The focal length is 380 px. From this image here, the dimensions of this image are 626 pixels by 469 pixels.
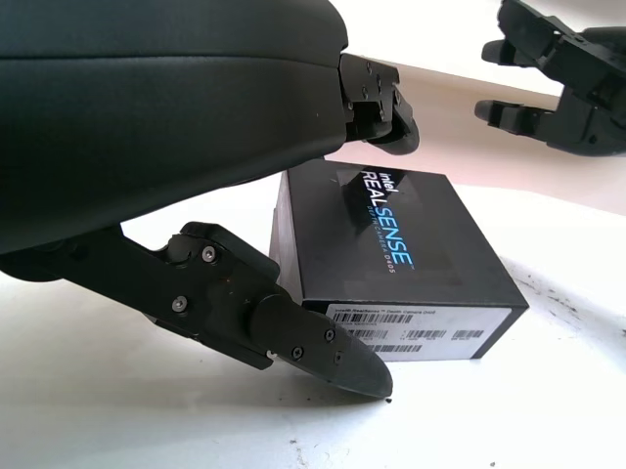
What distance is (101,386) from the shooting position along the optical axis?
13.5cm

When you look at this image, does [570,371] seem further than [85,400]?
Yes

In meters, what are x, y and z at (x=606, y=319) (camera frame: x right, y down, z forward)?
(0.191, 0.057, 0.247)

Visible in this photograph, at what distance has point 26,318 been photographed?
162 millimetres

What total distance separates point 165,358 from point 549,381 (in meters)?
0.17

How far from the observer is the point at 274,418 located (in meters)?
0.13

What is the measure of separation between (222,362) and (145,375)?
0.03 meters

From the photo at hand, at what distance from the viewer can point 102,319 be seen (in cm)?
16.9

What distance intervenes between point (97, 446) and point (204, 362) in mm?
46

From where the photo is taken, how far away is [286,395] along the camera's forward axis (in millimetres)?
144

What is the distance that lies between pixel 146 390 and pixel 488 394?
0.14 meters

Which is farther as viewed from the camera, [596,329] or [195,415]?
[596,329]

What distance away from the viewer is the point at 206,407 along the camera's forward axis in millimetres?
133

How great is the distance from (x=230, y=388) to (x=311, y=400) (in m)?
0.03

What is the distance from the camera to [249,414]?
0.13m

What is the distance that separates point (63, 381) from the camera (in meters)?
0.13

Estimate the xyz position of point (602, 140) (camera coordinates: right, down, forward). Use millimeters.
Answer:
(180, -57, 237)

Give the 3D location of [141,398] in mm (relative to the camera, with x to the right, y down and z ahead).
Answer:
(-60, 58, 133)

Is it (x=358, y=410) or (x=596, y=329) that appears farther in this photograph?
(x=596, y=329)

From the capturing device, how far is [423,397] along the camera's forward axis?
15.2cm

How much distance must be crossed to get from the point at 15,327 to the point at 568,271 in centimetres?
38.0
